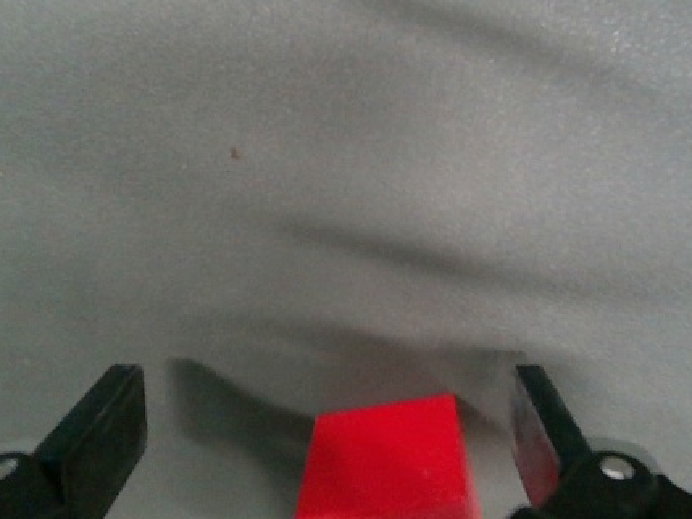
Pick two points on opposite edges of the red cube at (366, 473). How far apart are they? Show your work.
Real span ≈ 3.6 cm
Edges: (304, 473), (468, 473)
Apparent span = 468 - 304 = 164 px
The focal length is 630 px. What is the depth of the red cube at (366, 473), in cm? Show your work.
Depth = focal length * real span / apparent span = 630 * 3.6 / 164 = 13.8 cm
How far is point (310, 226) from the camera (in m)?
0.146
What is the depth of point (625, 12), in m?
0.134
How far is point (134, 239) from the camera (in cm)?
14.9
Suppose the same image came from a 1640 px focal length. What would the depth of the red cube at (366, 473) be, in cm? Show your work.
Depth = focal length * real span / apparent span = 1640 * 3.6 / 164 = 36.0 cm
